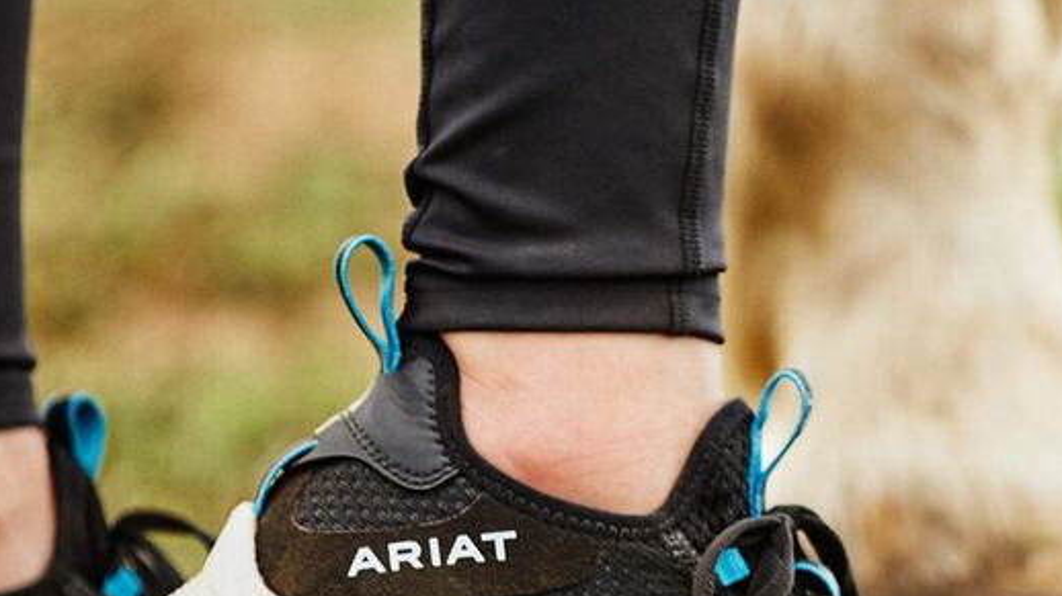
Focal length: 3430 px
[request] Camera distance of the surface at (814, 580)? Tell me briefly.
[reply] 0.874 m.
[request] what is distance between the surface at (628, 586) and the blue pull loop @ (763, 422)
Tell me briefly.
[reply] I'd say 0.061 m.
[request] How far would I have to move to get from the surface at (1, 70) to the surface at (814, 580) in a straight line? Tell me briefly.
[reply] About 0.283 m.
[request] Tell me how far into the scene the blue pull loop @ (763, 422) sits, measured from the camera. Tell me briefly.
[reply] Roughly 0.876 m.
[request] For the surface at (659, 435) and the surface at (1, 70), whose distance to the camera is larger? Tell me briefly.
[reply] The surface at (1, 70), I'd say.
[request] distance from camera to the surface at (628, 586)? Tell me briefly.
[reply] Maybe 0.847 m.
